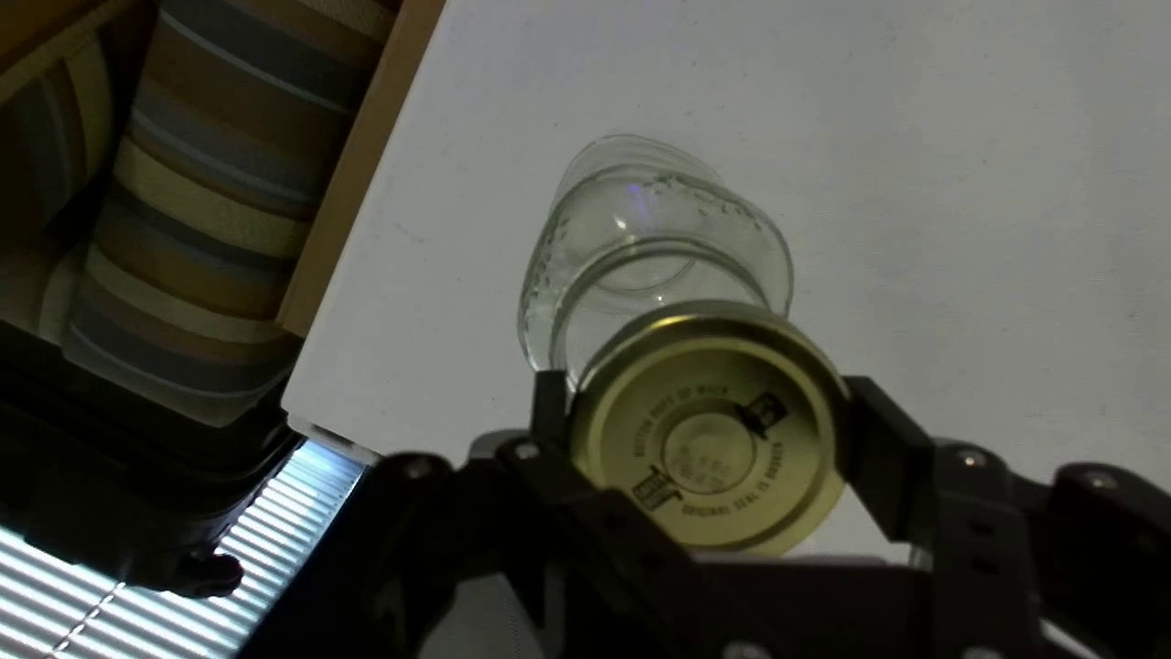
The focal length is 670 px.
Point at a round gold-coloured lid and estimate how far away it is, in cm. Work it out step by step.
Location: (709, 401)
Opposite edges: (607, 344), (834, 502)
Size in the image = sqrt((834 - 607)^2 + (502 - 344)^2) = 277 px
Actual size ≈ 6.2 cm
Depth = focal length * actual size / size in the image = 670 * 6.2 / 277 = 15.0 cm
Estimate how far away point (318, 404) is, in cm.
37.6
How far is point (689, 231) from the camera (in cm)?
17.2
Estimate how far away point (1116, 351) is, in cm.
35.3
